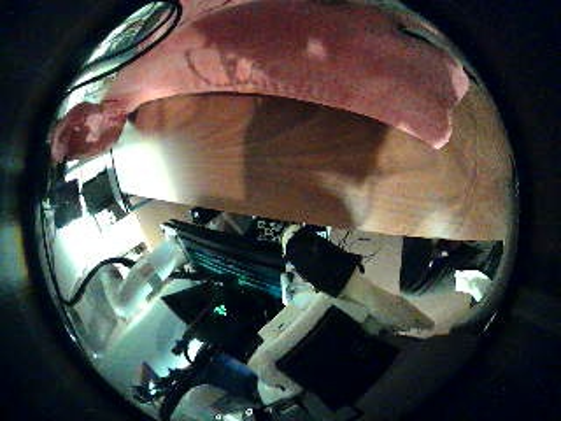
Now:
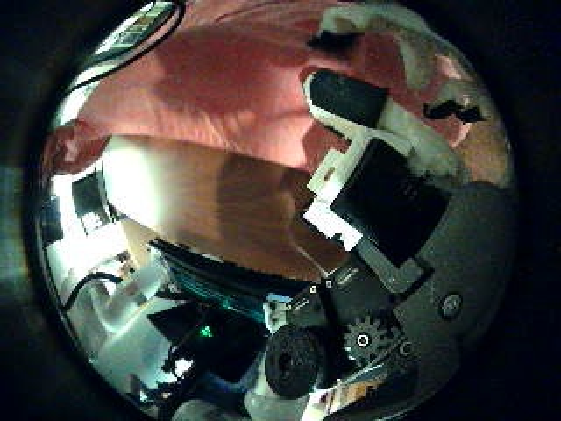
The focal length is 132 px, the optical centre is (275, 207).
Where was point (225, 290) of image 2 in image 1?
[241, 264]
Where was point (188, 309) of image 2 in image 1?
[203, 289]
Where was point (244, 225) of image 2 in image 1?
[271, 174]
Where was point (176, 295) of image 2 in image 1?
[191, 275]
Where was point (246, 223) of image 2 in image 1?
[273, 172]
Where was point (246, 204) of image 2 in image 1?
[274, 151]
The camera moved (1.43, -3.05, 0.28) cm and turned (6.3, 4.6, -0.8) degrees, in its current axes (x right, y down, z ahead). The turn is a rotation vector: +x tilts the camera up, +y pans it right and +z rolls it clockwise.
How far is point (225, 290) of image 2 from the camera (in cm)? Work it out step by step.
Same point in image 1: (241, 264)
Lens distortion: too large to triangulate
Depth ≈ 25.4 cm
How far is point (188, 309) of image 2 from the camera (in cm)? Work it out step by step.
Same point in image 1: (203, 289)
Lens distortion: too large to triangulate
Depth ≈ 36.3 cm
